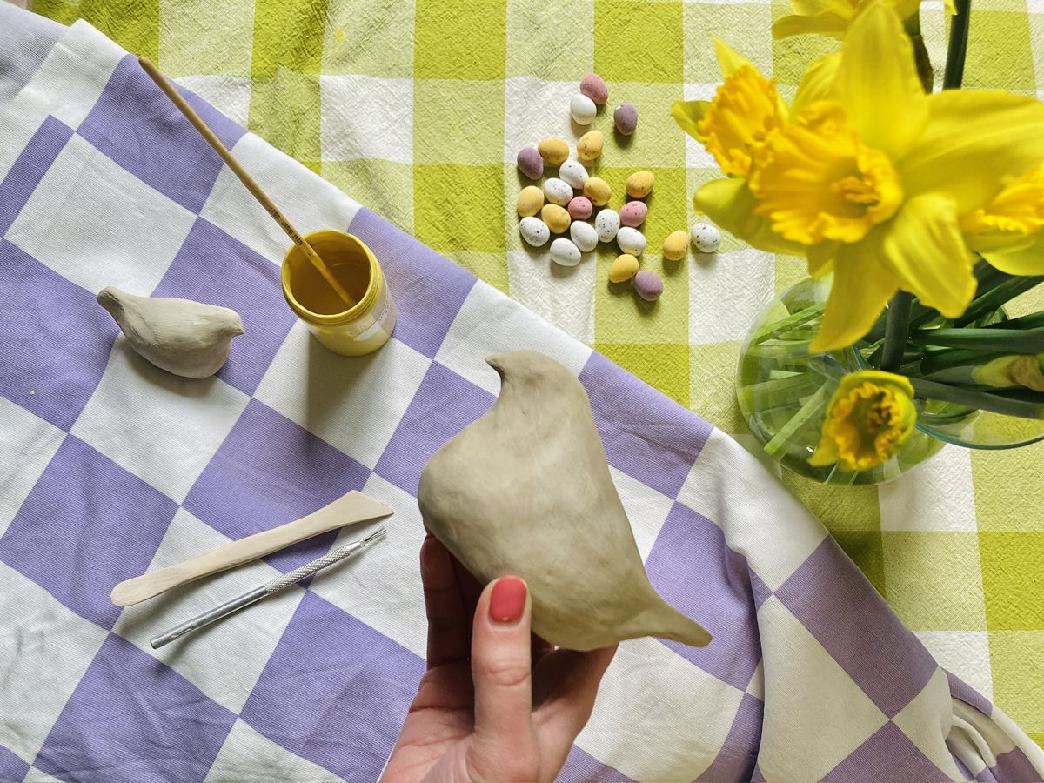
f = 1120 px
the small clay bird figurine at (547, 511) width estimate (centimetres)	6.8
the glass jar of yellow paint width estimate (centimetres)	4.7
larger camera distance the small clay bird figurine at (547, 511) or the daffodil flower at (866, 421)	small clay bird figurine
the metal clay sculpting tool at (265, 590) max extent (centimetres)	12.7
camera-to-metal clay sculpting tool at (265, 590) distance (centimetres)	55.5
